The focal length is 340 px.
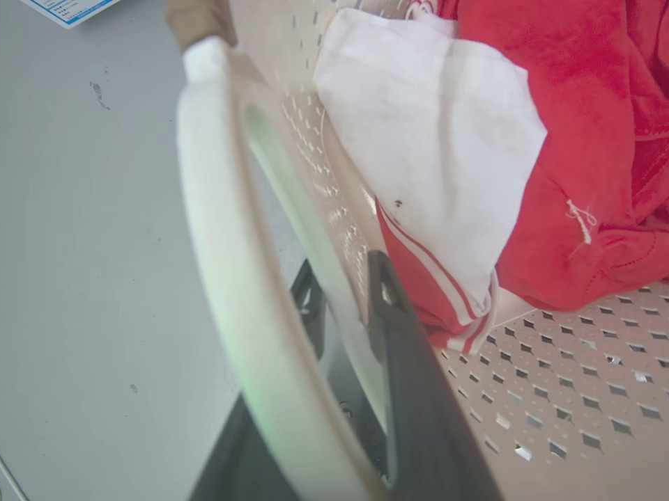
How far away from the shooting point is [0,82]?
1.498 feet

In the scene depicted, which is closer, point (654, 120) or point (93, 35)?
point (654, 120)

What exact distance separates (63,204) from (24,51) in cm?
21.1

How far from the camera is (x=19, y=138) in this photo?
46.9cm

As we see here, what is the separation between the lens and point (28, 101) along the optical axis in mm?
461

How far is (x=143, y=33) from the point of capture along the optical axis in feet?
1.472

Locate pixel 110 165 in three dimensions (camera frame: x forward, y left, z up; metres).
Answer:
(0.475, 0.305, 0.116)

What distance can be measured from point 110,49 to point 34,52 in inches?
4.11

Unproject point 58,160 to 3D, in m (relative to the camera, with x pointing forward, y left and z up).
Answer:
(0.474, 0.376, 0.123)

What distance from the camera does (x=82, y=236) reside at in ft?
1.601

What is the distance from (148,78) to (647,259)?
562 millimetres

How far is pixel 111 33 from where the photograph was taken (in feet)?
1.470

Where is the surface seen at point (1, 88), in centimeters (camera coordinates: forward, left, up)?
(45.8, 45.2, 22.0)

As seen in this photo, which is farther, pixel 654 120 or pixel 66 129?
pixel 66 129

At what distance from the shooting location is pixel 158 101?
0.462 meters

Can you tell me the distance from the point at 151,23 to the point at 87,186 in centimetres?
23.7

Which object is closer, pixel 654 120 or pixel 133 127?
pixel 654 120

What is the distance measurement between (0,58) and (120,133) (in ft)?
0.629

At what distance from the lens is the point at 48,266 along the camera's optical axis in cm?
49.3

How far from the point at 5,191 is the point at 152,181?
0.684 ft

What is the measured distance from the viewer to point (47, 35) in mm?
448
